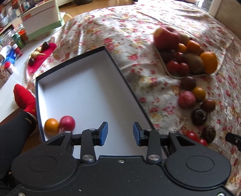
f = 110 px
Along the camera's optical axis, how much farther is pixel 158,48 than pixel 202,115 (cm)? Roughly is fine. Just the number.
8
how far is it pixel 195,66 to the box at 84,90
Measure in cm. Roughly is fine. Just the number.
29
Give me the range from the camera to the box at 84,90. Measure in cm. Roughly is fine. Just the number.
26
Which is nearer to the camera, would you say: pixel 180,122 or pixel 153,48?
pixel 180,122
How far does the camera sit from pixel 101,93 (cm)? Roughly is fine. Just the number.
26
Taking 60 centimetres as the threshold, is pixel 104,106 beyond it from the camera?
No
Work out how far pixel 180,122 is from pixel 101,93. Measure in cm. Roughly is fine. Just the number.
19
